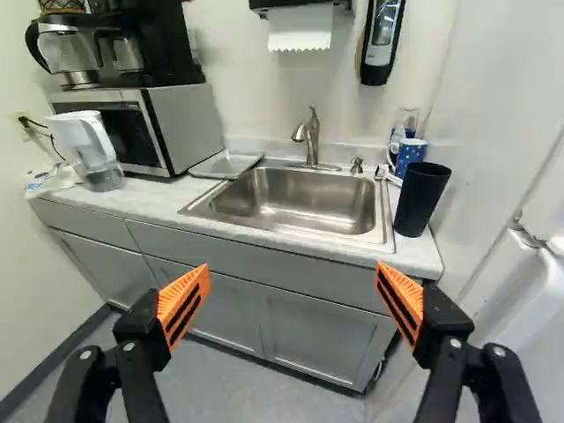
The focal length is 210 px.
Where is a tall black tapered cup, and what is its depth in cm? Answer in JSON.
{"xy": [426, 180], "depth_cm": 43.4}
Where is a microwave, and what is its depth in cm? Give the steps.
Position in the image: (163, 129)
Edge pixels: (134, 88), (139, 173)
Apparent span = √((139 - 134)² + (173 - 88)²) = 85 px
Actual span ≈ 31.0 cm
Depth = focal length · actual span / apparent span = 210 · 31.0 / 85 = 76.6 cm
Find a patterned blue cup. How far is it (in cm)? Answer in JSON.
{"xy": [411, 152], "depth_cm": 71.6}
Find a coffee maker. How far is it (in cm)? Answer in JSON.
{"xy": [129, 43], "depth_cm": 70.6}
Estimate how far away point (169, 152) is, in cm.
77.0
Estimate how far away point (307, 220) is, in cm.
94.0
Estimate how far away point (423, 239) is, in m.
0.52
